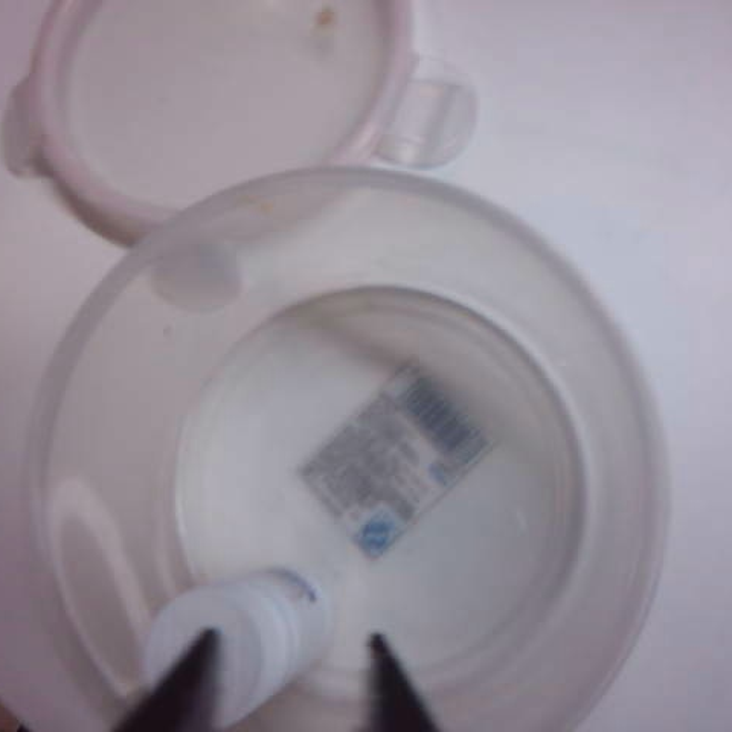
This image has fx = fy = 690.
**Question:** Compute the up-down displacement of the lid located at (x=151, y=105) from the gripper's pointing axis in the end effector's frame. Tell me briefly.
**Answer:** Go 0.022 m up.

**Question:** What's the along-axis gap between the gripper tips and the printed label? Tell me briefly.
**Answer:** About 0.127 m along the axis.

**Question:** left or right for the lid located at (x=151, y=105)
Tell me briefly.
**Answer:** Easy: left.

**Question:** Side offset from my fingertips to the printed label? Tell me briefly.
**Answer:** Probably 0.024 m right.

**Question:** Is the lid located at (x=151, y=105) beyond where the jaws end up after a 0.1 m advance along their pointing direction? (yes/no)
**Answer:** yes

